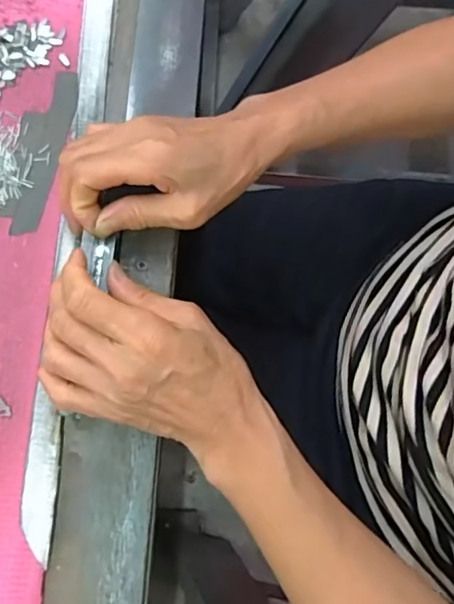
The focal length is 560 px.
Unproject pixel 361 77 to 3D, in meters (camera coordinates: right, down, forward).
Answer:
(0.082, -0.142, 0.350)

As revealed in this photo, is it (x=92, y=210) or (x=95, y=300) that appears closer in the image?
(x=95, y=300)

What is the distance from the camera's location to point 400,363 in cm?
42.7

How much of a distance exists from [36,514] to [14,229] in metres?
0.178

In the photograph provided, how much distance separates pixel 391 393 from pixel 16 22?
38.4 centimetres

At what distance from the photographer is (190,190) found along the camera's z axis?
316 mm

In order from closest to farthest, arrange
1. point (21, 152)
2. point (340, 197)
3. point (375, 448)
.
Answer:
1. point (21, 152)
2. point (375, 448)
3. point (340, 197)

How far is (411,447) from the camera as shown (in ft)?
1.307

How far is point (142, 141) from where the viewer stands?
0.979ft

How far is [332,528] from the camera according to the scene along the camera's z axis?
323 millimetres

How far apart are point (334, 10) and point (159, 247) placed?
378 mm

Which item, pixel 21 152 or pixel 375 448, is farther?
pixel 375 448

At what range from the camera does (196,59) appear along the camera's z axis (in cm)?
39.0

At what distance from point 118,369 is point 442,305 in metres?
0.228

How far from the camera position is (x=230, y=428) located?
0.318m

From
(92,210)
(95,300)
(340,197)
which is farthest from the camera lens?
(340,197)

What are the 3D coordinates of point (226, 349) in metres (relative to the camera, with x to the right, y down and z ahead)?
(-0.003, 0.025, 0.326)

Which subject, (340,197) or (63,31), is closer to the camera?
(63,31)

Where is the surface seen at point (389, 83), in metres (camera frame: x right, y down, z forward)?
(0.098, -0.138, 0.350)

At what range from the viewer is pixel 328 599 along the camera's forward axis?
12.66 inches

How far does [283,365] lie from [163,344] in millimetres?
316

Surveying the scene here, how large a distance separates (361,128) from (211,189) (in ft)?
0.362

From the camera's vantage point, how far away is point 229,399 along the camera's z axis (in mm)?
317
